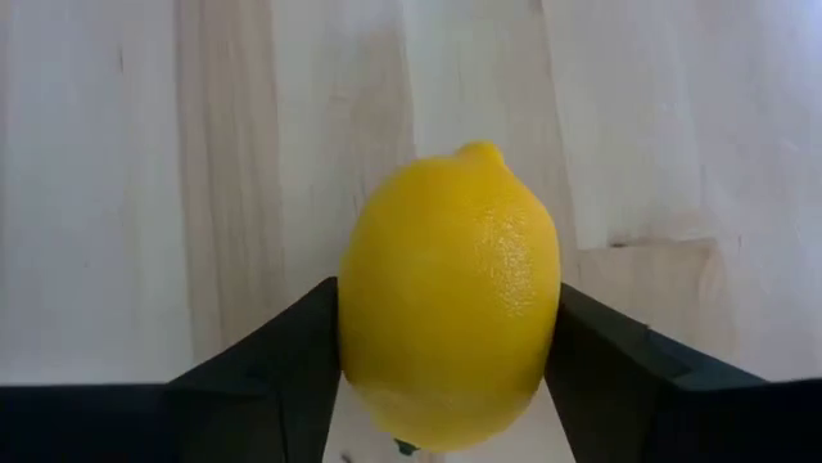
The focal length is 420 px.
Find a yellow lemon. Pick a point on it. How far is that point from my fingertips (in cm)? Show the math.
Where the fingertips would meet: pixel (449, 300), depth ≈ 10.9 cm
Yellow lemon: pixel (448, 296), depth ≈ 7.9 cm
Ahead = object depth - fingertip depth = 7.9 - 10.9 = -3.0 cm
Right of the fingertips ≈ -0.3 cm
Down from the fingertips ≈ -0.6 cm
Straight-line distance = sqrt(ahead^2 + right^2 + down^2) = sqrt((-3.0)^2 + (-0.3)^2 + (-0.6)^2) = 3.1 cm
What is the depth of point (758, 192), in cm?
12.9
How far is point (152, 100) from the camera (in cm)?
13.8
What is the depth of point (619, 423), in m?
0.069
